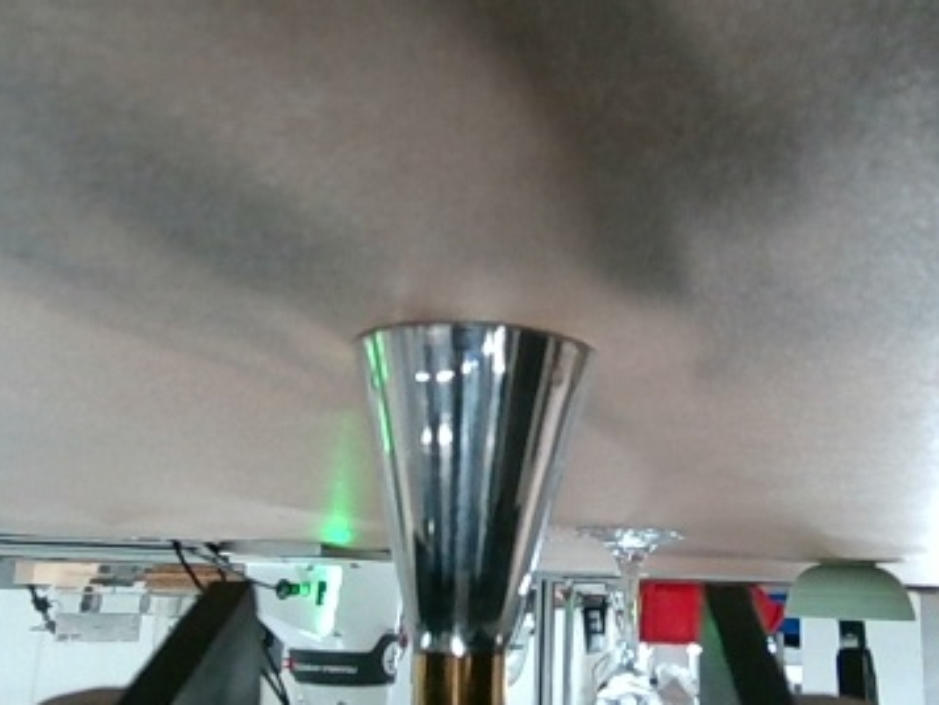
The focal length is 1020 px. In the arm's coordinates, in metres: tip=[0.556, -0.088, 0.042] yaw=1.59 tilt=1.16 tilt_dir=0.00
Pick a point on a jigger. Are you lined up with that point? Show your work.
Jigger: at (472, 480)
Going straight down, the gripper lands at: (485, 364)
Offset right in the image ≈ 0.000 m
Offset up in the image ≈ 0.013 m (as if seen from straight overhead; perspective puts the point's pixel below the landing spot)
Image right, in the arm's axes = (cos(yaw), sin(yaw)) = (cos(1.59), sin(1.59)) = (-0.019, 1.000)
Image up, in the arm's axes = (-sin(yaw), cos(yaw)) = (-1.000, -0.019)
Move = offset right * image right + offset up * image up = 0.000 * (-0.019, 1.000) + 0.013 * (-1.000, -0.019) = (-0.013, 0.000) m
Goal = tip + move = (0.556, -0.088) + (-0.013, 0.000) = (0.543, -0.088) m
Length of the move = sqrt((-0.013)^2 + 0.000^2) = 0.013 m
Lined up (within 0.02 m)? 0.013 < 0.02, so yes
